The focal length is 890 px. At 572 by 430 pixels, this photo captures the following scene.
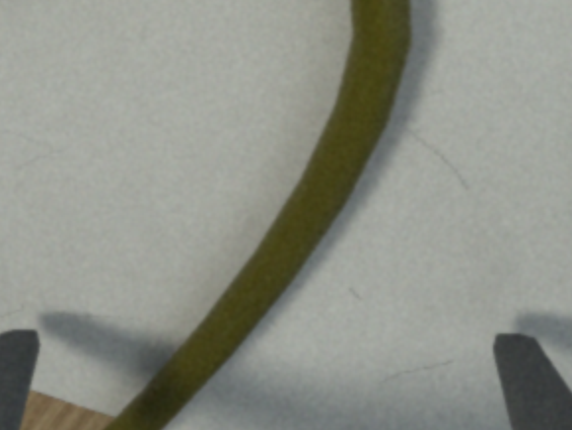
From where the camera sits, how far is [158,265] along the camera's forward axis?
0.433 ft

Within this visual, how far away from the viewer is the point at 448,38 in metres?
0.107

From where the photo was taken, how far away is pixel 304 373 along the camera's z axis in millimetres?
149

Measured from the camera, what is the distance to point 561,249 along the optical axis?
0.132m

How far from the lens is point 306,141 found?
4.61 inches

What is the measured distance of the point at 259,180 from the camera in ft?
0.398
